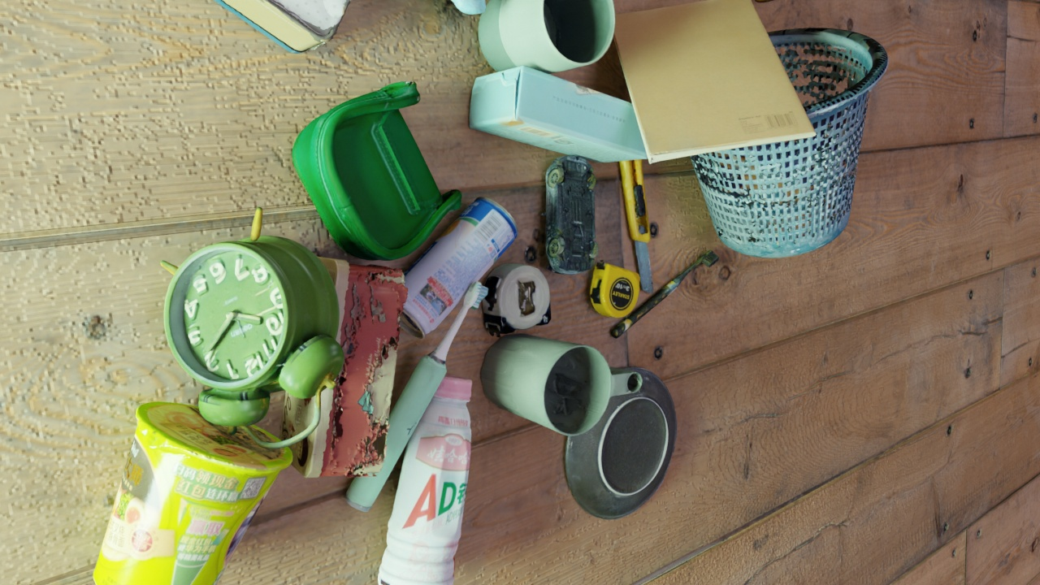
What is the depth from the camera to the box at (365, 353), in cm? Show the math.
Edges: (357, 265), (326, 476)
Real size across the line of sight ≈ 17.2 cm
Size in the image = √((357 − 326)² + (476 − 265)²) = 213 px
Focal length ≈ 750 px
Depth = focal length × real size / size in the image = 750 × 17.2 / 213 = 60.6 cm
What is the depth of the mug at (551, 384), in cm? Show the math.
Edges: (485, 353), (608, 405)
Real size across the line of sight ≈ 13.0 cm
Size in the image = √((608 − 485)² + (405 − 353)²) = 134 px
Depth = focal length × real size / size in the image = 750 × 13.0 / 134 = 72.8 cm
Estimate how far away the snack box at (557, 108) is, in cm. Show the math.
Edges: (470, 93), (642, 141)
Real size across the line of sight ≈ 17.2 cm
Size in the image = √((642 − 470)² + (141 − 93)²) = 179 px
Depth = focal length × real size / size in the image = 750 × 17.2 / 179 = 72.1 cm
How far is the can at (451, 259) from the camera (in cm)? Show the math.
Edges: (506, 209), (400, 326)
Real size across the line of sight ≈ 14.1 cm
Size in the image = √((506 − 400)² + (326 − 209)²) = 158 px
Depth = focal length × real size / size in the image = 750 × 14.1 / 158 = 66.9 cm
